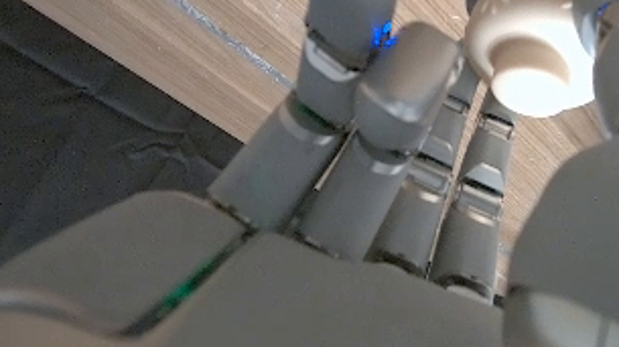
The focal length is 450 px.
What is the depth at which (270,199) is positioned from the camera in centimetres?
9.3

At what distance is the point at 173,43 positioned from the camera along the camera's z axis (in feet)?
1.752

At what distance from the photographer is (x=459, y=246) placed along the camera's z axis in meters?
0.122

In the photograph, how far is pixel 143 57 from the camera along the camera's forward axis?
2.008ft

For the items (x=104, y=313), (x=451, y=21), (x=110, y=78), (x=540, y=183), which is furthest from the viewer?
(x=110, y=78)

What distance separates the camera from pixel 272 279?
0.071m

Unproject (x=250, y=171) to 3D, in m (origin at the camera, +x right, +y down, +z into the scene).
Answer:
(-0.010, -0.001, 0.096)

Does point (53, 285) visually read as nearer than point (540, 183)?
Yes

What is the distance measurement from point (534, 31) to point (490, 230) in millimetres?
55

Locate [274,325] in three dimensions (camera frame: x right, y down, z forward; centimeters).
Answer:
(-0.4, 1.9, 6.5)

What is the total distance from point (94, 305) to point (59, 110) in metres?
0.634

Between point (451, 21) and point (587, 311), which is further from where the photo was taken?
point (451, 21)

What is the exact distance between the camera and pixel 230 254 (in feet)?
0.254

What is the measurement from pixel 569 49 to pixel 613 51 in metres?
0.039

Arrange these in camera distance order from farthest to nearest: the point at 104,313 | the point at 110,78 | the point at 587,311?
the point at 110,78 → the point at 104,313 → the point at 587,311

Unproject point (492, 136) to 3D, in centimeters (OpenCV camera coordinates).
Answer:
(6.0, -1.1, 14.1)

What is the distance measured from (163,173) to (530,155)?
1.619ft

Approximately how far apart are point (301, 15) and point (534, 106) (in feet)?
0.902

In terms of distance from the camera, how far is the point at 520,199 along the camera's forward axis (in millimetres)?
468

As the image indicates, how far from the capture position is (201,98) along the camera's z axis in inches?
25.47

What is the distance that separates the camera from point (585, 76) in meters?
0.113

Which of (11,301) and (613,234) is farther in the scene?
(11,301)
